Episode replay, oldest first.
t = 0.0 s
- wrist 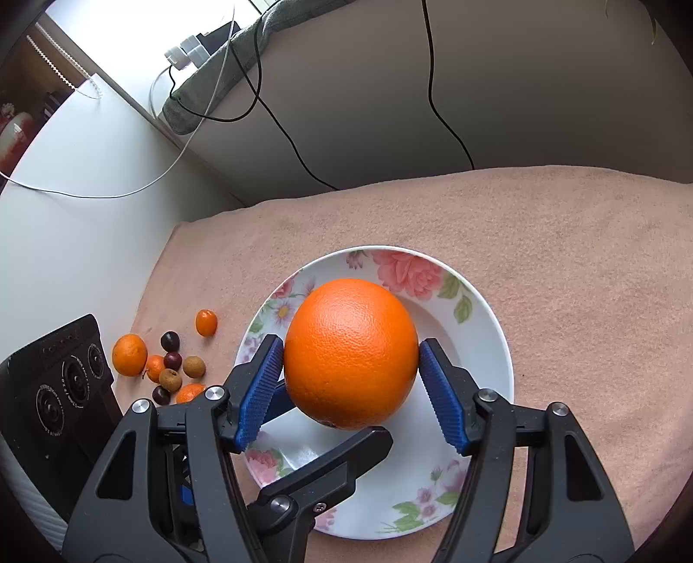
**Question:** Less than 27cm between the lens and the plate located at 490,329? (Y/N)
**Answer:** Y

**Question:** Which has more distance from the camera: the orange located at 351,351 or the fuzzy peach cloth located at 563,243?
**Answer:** fuzzy peach cloth

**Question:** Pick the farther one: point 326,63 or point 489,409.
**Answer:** point 326,63

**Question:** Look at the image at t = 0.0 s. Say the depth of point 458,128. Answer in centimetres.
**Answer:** 27.9

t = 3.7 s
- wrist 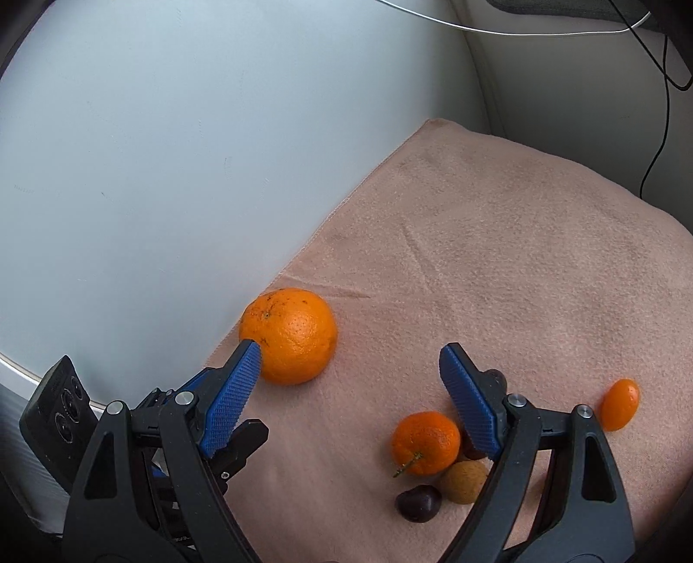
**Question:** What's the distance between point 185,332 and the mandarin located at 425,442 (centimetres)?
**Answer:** 21.3

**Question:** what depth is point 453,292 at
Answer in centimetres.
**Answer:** 16.7

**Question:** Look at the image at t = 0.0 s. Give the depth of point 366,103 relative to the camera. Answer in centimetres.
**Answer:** 28.4

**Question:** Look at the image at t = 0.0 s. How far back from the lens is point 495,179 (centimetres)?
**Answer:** 17.9

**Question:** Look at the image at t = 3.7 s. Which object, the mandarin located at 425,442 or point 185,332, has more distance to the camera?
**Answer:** point 185,332

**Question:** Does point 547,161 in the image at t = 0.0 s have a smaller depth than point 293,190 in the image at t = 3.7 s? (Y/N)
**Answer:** N

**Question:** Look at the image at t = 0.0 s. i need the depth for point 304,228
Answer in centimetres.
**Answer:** 25.6

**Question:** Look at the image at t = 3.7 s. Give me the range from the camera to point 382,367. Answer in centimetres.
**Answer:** 16.7

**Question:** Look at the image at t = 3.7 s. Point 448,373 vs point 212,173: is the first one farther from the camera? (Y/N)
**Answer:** N

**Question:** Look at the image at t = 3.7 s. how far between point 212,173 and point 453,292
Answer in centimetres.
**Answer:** 18.8

